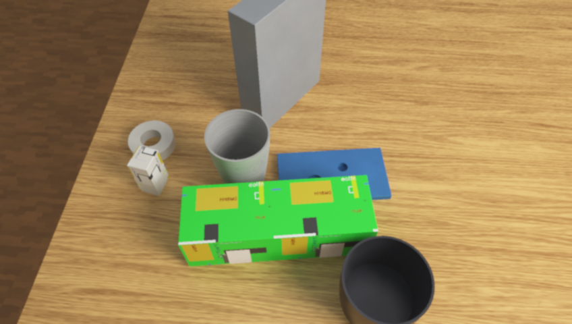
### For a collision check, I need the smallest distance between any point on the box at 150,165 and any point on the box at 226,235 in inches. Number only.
2.3

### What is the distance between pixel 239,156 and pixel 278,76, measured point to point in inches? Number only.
5.1

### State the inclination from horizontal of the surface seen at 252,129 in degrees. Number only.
84

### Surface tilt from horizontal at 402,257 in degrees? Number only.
87

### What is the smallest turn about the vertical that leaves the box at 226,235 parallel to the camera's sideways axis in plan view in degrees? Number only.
4

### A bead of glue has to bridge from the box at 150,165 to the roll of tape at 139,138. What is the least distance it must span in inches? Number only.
0.7

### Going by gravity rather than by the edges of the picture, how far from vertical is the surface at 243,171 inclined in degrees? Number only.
6

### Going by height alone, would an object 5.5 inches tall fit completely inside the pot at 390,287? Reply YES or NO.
NO

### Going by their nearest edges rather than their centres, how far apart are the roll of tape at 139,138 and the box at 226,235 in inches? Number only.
4.2

